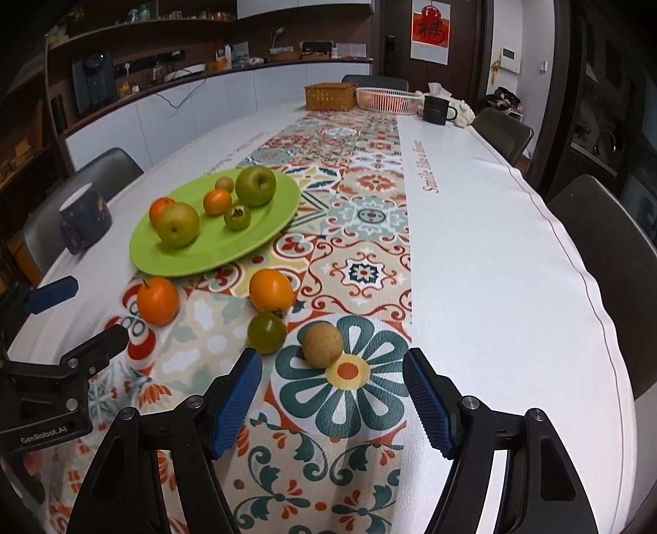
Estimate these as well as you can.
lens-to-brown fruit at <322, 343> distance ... 0.153 metres
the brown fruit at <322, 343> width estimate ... 0.027 metres
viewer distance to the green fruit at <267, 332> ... 0.159 metres
